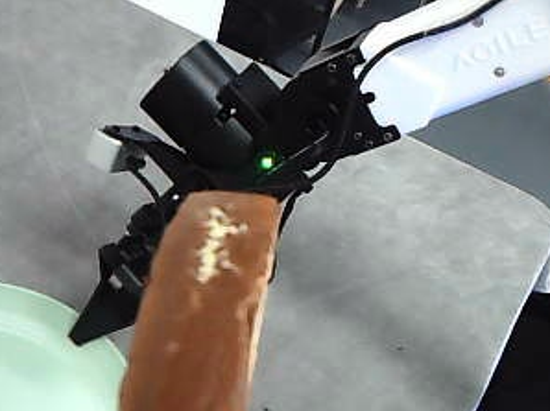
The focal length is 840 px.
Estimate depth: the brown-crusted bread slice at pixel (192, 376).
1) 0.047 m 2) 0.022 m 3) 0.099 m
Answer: 3
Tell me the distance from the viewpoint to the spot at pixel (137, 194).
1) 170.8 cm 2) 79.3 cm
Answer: 2
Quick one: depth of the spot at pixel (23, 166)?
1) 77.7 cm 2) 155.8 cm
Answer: 1
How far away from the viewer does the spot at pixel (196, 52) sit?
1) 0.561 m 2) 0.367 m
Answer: 1
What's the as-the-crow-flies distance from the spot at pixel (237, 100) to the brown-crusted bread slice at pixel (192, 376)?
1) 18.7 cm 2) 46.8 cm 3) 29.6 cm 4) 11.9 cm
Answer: 2
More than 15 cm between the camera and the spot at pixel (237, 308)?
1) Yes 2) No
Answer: 2
